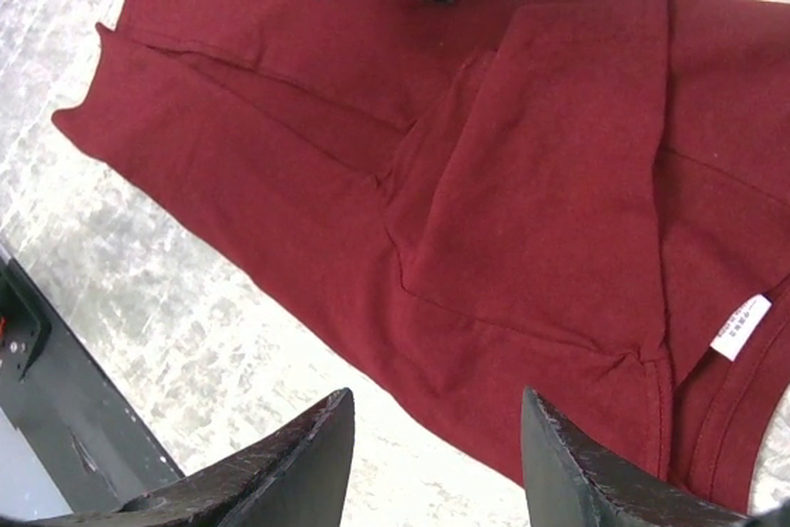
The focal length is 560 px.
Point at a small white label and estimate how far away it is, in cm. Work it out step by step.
Location: (744, 321)
Opposite edges: (721, 354), (761, 296)
Size in pixels = sqrt((761 - 721)^2 + (354 - 296)^2) = 70 px
True size ≈ 3.1 cm
Depth = focal length * true size / size in pixels = 560 * 3.1 / 70 = 24.8 cm
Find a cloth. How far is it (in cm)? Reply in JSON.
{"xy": [498, 197], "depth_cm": 30.4}
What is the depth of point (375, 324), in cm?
34.3
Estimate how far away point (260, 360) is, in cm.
39.8
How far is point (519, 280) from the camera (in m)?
0.30
